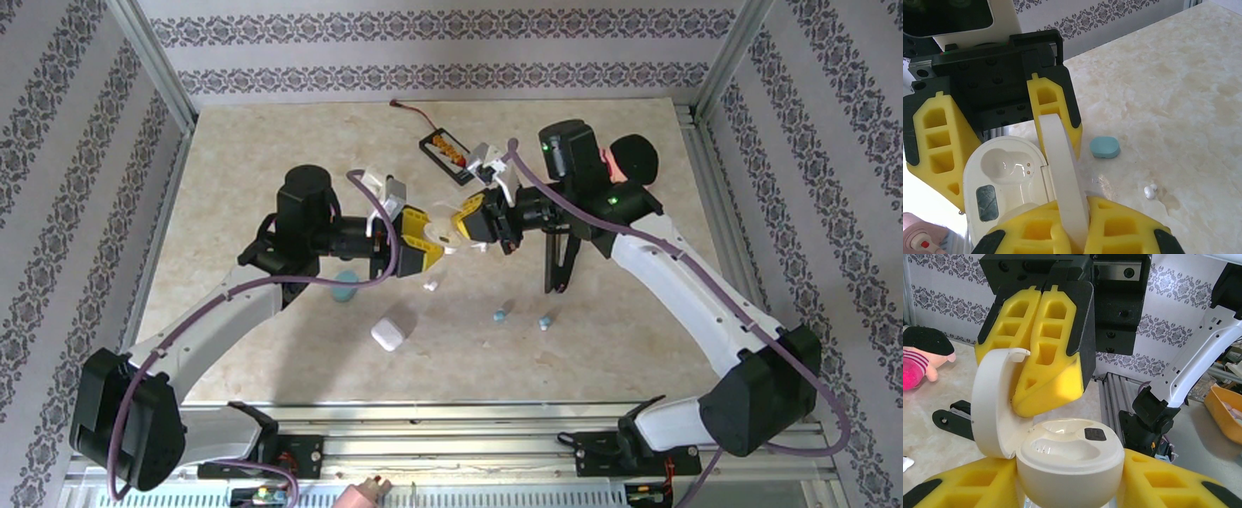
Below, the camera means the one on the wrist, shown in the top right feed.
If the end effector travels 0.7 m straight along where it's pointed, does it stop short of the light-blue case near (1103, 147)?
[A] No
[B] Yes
A

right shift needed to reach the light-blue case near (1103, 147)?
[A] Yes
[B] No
A

